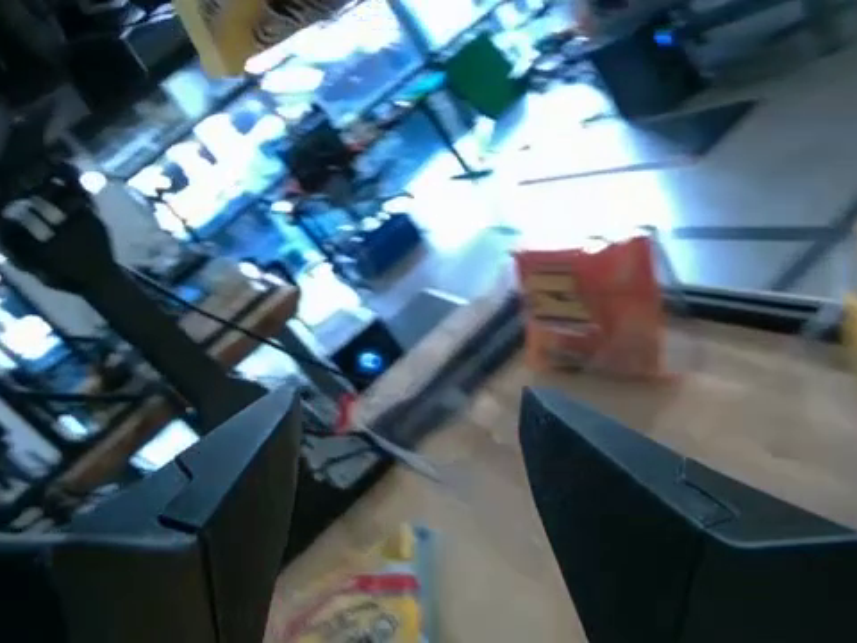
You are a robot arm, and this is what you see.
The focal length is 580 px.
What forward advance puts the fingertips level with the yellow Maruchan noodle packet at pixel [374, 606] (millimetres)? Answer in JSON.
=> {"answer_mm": 233}
